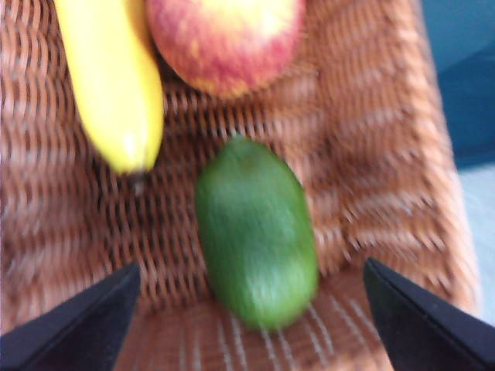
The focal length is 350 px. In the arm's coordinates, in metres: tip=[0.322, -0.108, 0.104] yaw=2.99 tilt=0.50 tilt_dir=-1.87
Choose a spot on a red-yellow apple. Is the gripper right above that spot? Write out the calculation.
Red-yellow apple: pixel (225, 39)
Going straight down, the gripper lands at: (251, 265)
Gap right in the image ~ -0.012 m
Gap up in the image ~ 0.089 m
Image right, in the arm's axes = (cos(yaw), sin(yaw)) = (cos(2.99), sin(2.99)) = (-0.989, 0.151)
Image up, in the arm's axes = (-sin(yaw), cos(yaw)) = (-0.151, -0.989)
Move = gap right * image right + gap up * image up = -0.012 * (-0.989, 0.151) + 0.089 * (-0.151, -0.989) = (-0.002, -0.090) m
Goal = tip + move = (0.322, -0.108) + (-0.002, -0.090) = (0.320, -0.198) m
Length of the move = sqrt((-0.002)**2 + (-0.090)**2) = 0.090 m
Lined up (within 0.02 m)? 0.090 >= 0.02, so no
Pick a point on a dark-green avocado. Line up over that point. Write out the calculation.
Dark-green avocado: pixel (255, 233)
Going straight down, the gripper lands at: (251, 265)
Gap right in the image ~ 0.001 m
Gap up in the image ~ 0.013 m
Image right, in the arm's axes = (cos(yaw), sin(yaw)) = (cos(2.99), sin(2.99)) = (-0.989, 0.151)
Image up, in the arm's axes = (-sin(yaw), cos(yaw)) = (-0.151, -0.989)
Move = gap right * image right + gap up * image up = 0.001 * (-0.989, 0.151) + 0.013 * (-0.151, -0.989) = (-0.003, -0.013) m
Goal = tip + move = (0.322, -0.108) + (-0.003, -0.013) = (0.319, -0.121) m
Length of the move = sqrt((-0.003)**2 + (-0.013)**2) = 0.013 m
Lined up already (within 0.02 m)? 0.013 < 0.02, so yes
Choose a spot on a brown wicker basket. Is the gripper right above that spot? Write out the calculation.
Brown wicker basket: pixel (371, 154)
Going straight down, the gripper lands at: (251, 265)
Gap right in the image ~ 0.062 m
Gap up in the image ~ 0.052 m
Image right, in the arm's axes = (cos(yaw), sin(yaw)) = (cos(2.99), sin(2.99)) = (-0.989, 0.151)
Image up, in the arm's axes = (-sin(yaw), cos(yaw)) = (-0.151, -0.989)
Move = gap right * image right + gap up * image up = 0.062 * (-0.989, 0.151) + 0.052 * (-0.151, -0.989) = (-0.069, -0.042) m
Goal = tip + move = (0.322, -0.108) + (-0.069, -0.042) = (0.253, -0.150) m
Length of the move = sqrt((-0.069)**2 + (-0.042)**2) = 0.081 m
Lined up (within 0.02 m)? 0.081 >= 0.02, so no
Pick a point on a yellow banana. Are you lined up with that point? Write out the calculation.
Yellow banana: pixel (109, 77)
Going straight down, the gripper lands at: (251, 265)
Gap right in the image ~ -0.061 m
Gap up in the image ~ 0.081 m
Image right, in the arm's axes = (cos(yaw), sin(yaw)) = (cos(2.99), sin(2.99)) = (-0.989, 0.151)
Image up, in the arm's axes = (-sin(yaw), cos(yaw)) = (-0.151, -0.989)
Move = gap right * image right + gap up * image up = -0.061 * (-0.989, 0.151) + 0.081 * (-0.151, -0.989) = (0.048, -0.089) m
Goal = tip + move = (0.322, -0.108) + (0.048, -0.089) = (0.370, -0.197) m
Length of the move = sqrt(0.048**2 + (-0.089)**2) = 0.101 m
Lined up (within 0.02 m)? 0.101 >= 0.02, so no
